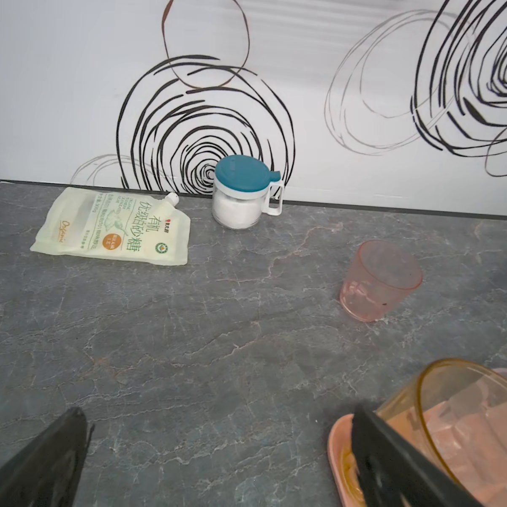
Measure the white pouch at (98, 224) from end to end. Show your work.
Physical size ≈ 20.4 cm
Opposite edges: (45, 221), (188, 230)
Size in the image = √((188 - 45)² + (230 - 221)²) = 143 px
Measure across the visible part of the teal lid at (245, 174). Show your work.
Physical size ≈ 8.6 cm
Opposite edges: (216, 166), (272, 181)
Size in the image = √((272 - 216)² + (181 - 166)²) = 58 px
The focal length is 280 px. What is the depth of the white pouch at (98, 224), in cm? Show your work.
Depth = focal length · physical size / size in the image = 280 · 20.4 / 143 = 39.9 cm
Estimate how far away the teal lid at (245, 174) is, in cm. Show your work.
Depth = focal length · physical size / size in the image = 280 · 8.6 / 58 = 41.5 cm
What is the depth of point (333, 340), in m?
0.350
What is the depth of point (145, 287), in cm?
37.1
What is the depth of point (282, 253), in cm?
43.7
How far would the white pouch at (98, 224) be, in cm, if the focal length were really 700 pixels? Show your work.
Depth = focal length · physical size / size in the image = 700 · 20.4 / 143 = 99.9 cm
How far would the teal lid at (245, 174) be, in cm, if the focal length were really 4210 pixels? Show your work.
Depth = focal length · physical size / size in the image = 4210 · 8.6 / 58 = 624.2 cm
